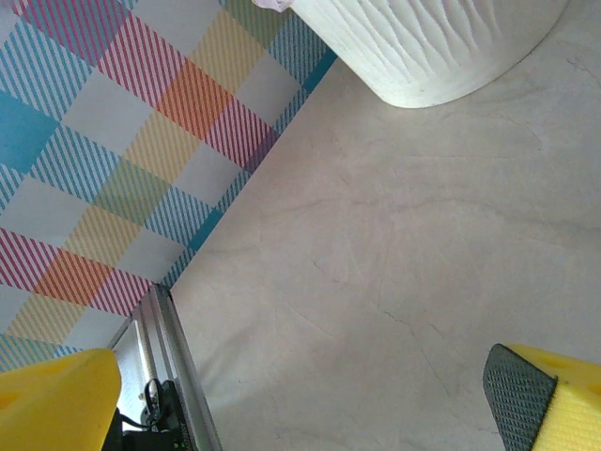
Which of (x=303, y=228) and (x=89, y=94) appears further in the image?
(x=89, y=94)

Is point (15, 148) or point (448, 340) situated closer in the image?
point (448, 340)

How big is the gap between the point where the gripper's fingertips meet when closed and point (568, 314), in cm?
22.8

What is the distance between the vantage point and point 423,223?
34.0 centimetres

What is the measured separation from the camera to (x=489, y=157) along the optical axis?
12.65 inches

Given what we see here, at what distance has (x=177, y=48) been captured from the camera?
0.518 metres

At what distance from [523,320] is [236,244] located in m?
0.376

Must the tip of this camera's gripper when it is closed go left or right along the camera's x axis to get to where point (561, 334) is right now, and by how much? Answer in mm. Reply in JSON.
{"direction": "right", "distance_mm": 169}

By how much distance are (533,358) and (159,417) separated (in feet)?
1.633

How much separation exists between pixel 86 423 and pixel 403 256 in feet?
0.976

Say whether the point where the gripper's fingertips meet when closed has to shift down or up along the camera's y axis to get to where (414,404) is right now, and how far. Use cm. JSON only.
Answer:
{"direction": "down", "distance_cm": 10.0}

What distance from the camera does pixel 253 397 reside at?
390 millimetres

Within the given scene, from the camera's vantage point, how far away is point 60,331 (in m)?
0.623

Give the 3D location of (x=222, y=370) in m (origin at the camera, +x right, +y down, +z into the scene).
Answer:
(-0.089, 0.173, 0.441)

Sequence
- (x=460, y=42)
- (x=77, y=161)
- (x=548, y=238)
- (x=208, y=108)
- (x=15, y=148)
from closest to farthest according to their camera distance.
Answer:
(x=548, y=238), (x=460, y=42), (x=15, y=148), (x=77, y=161), (x=208, y=108)

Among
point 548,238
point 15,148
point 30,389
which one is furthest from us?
point 15,148

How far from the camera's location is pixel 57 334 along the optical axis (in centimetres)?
62.3

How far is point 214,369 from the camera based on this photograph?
0.452 metres

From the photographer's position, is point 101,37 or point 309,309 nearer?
point 309,309

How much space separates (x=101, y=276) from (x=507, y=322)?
595 mm

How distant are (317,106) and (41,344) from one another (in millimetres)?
600

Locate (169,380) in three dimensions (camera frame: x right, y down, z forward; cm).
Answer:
(-17.4, 21.1, 50.4)

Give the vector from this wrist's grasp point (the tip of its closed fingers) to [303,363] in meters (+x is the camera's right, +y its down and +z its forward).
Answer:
(0.006, 0.100, 0.271)

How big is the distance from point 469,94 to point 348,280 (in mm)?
221

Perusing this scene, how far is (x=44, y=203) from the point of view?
52.5cm

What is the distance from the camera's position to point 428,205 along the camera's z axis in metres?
0.344

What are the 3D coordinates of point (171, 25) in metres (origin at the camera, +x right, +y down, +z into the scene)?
(-0.171, -0.276, 0.502)
